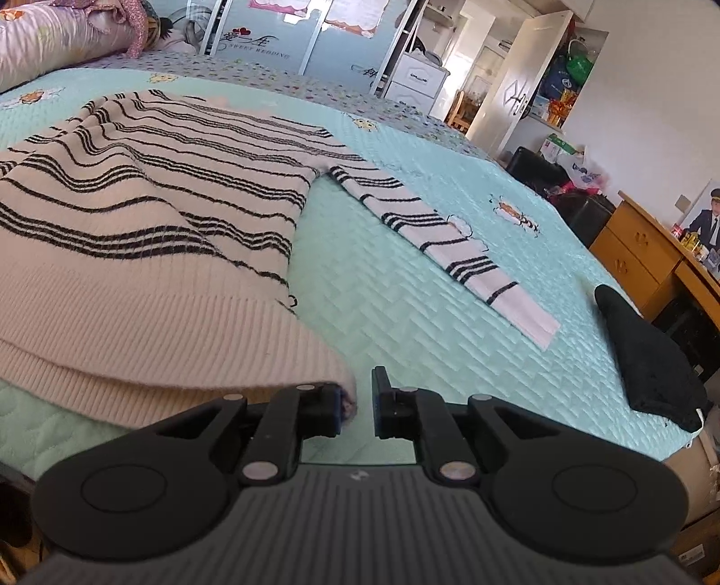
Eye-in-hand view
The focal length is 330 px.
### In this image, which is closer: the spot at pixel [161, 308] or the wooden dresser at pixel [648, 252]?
spot at pixel [161, 308]

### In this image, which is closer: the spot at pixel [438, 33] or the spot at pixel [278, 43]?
spot at pixel [278, 43]

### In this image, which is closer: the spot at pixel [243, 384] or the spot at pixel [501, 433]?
spot at pixel [501, 433]

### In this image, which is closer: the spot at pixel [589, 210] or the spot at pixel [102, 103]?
spot at pixel [102, 103]

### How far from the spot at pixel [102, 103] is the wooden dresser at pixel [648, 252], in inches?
66.9

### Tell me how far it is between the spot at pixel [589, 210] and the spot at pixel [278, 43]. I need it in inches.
87.0

